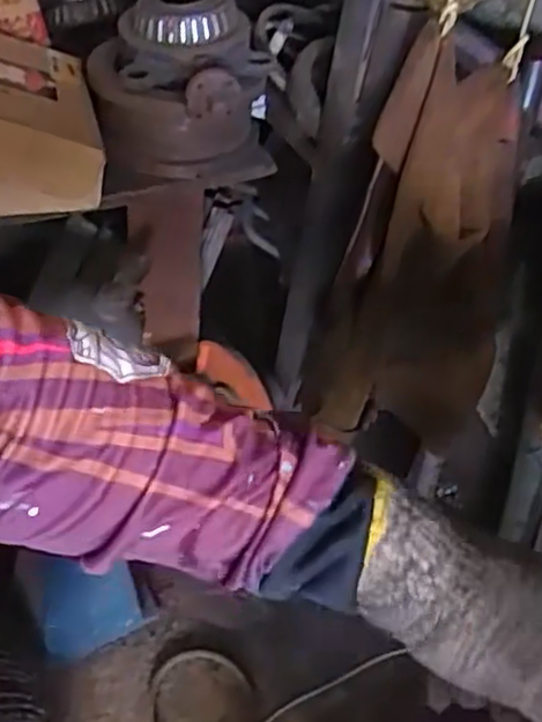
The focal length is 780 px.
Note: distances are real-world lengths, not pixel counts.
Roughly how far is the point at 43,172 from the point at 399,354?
0.578m

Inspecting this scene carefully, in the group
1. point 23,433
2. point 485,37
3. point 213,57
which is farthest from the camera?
point 485,37

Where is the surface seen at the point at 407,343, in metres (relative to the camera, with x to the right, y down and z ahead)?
(0.190, -0.025, 1.128)

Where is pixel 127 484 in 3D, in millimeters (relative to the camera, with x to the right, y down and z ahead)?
(-59, 51, 320)

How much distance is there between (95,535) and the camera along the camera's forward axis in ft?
1.099

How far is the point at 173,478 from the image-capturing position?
0.325 metres

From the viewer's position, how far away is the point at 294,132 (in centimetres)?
102.6

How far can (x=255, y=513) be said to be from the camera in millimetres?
337

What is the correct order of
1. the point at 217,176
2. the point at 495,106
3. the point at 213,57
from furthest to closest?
the point at 217,176
the point at 213,57
the point at 495,106

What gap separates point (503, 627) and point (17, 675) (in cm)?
98.0

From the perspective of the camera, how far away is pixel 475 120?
78.5 centimetres

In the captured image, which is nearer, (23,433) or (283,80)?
(23,433)

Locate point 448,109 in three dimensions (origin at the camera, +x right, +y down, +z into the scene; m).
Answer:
(0.168, -0.240, 0.755)

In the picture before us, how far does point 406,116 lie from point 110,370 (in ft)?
1.796

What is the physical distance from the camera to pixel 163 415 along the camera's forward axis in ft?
1.068

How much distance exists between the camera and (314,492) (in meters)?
0.337

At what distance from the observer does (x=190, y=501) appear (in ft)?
1.070

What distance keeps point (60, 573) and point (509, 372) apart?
84.0cm

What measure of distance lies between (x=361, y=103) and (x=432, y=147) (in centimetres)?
14.5

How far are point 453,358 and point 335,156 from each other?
13.52 inches

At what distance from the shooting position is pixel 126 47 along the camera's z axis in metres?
0.921

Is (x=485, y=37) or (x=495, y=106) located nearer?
(x=495, y=106)

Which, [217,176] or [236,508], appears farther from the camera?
[217,176]
